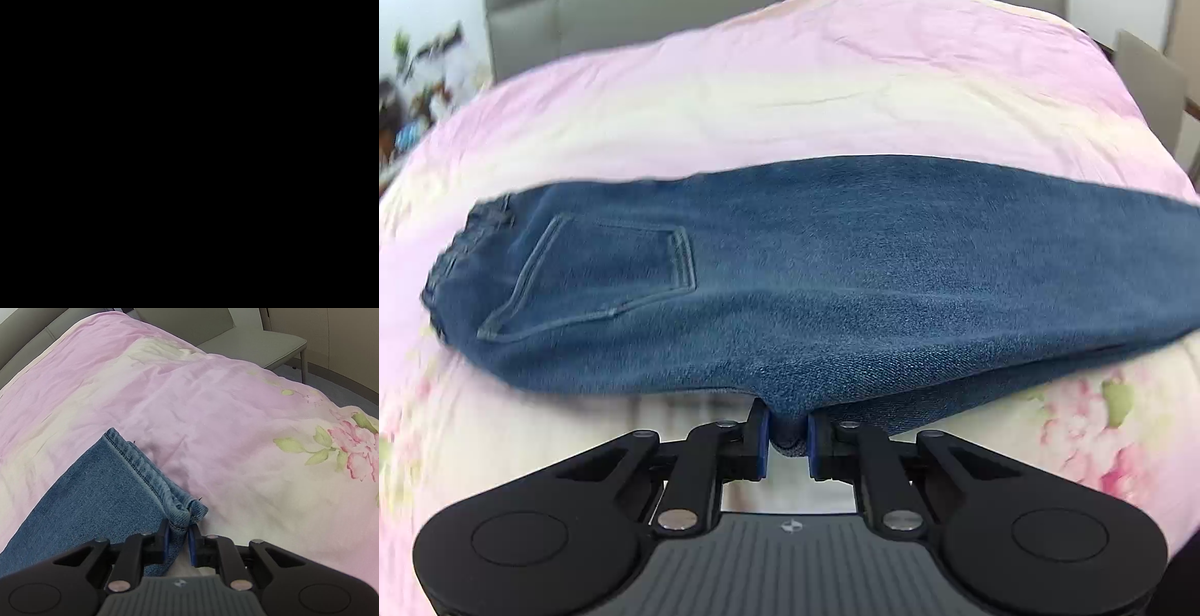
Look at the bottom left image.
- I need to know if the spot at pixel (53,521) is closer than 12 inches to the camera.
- Yes
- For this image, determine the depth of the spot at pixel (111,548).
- 3.3 inches
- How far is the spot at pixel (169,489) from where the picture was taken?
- 6.4 inches
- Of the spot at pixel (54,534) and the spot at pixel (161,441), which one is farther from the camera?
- The spot at pixel (161,441)
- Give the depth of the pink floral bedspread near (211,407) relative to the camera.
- 9.7 inches
